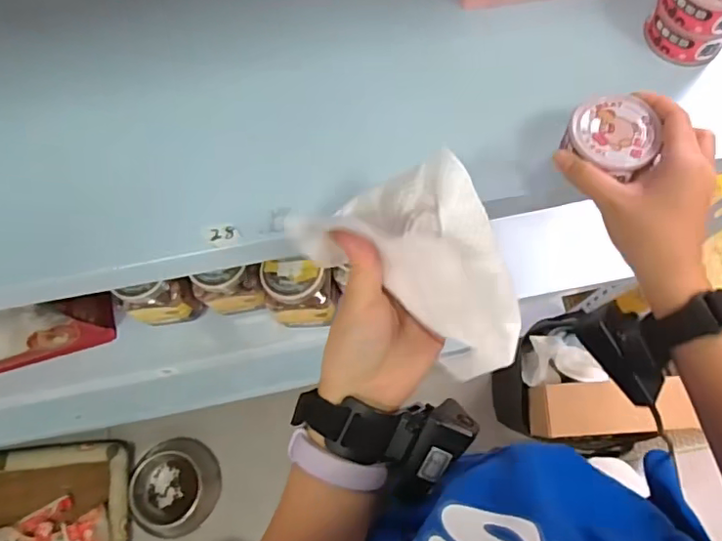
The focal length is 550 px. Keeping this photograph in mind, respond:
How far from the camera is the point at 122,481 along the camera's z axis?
1228mm

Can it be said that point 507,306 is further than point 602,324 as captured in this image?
No

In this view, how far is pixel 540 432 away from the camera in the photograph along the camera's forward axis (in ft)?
3.055

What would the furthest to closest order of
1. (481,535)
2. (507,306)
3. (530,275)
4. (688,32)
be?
(530,275), (688,32), (507,306), (481,535)

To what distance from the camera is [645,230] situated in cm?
34.2

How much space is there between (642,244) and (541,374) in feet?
2.142

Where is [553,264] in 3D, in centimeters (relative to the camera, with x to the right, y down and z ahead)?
(30.0, -1.0, 83.2)

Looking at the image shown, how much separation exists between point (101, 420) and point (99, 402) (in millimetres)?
39

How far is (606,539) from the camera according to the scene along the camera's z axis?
0.295 metres

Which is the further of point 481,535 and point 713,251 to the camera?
point 713,251

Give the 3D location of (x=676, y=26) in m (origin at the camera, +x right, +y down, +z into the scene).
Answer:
(0.245, -0.189, 0.403)

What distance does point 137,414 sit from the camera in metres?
1.350

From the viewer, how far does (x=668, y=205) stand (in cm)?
33.3

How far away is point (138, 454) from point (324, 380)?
1.146 metres

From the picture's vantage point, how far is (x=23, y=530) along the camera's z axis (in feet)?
3.968

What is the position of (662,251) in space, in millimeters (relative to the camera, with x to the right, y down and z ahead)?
(195, -12, 338)

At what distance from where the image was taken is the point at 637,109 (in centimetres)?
37.0

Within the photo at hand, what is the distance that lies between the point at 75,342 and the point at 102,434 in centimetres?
59.0

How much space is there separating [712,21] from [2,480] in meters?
1.453

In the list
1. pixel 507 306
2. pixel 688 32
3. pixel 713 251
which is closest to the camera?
pixel 507 306

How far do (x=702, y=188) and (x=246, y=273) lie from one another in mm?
555

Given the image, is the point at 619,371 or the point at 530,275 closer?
the point at 619,371

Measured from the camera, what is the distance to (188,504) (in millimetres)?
1208
